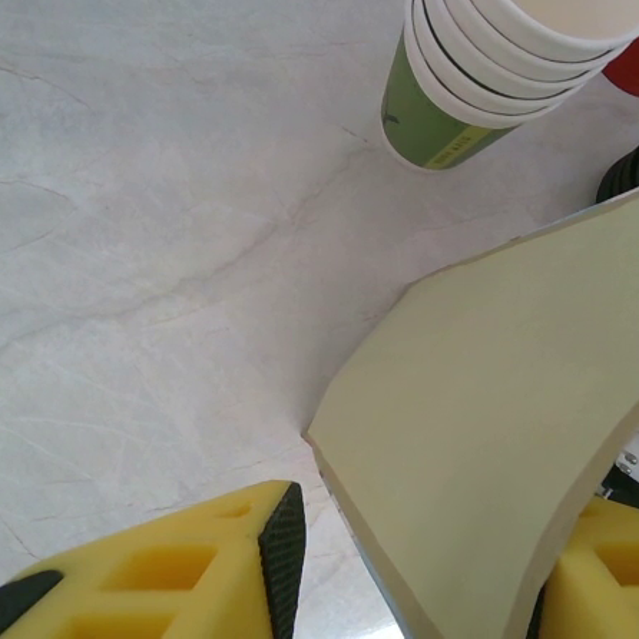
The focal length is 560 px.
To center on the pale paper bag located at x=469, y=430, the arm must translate right.
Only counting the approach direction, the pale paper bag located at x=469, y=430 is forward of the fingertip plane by 1.5 centimeters.
